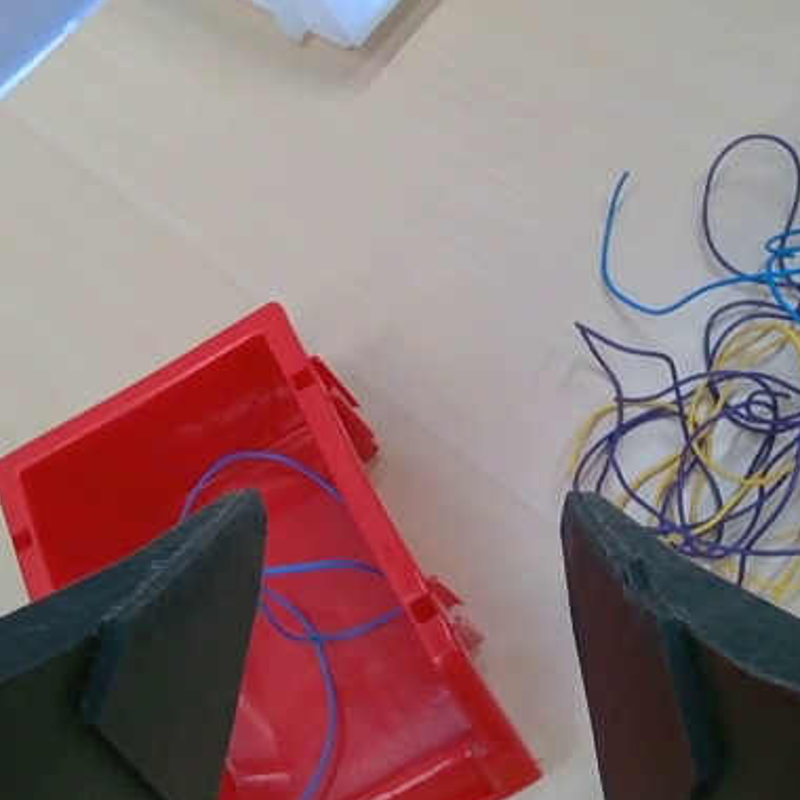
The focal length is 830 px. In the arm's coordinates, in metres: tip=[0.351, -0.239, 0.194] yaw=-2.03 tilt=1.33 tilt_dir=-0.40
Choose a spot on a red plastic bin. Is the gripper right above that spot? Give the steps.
Red plastic bin: at (85, 508)
Spot straight below the gripper: (536, 652)
Offset right in the picture ≈ -0.161 m
Offset up in the picture ≈ 0.051 m
Picture right, in the arm's axes = (cos(yaw), sin(yaw)) = (cos(-2.03), sin(-2.03)) = (-0.443, -0.896)
Picture up, in the arm's axes = (-sin(yaw), cos(yaw)) = (0.896, -0.443)
Move = offset right × picture right + offset up × picture up = -0.161 × (-0.443, -0.896) + 0.051 × (0.896, -0.443) = (0.117, 0.122) m
Target = tip + move = (0.351, -0.239) + (0.117, 0.122) = (0.468, -0.117) m
Distance to move = √(0.117² + 0.122²) = 0.169 m
Lined up (within 0.02 m)? 0.169 ≥ 0.02, so no
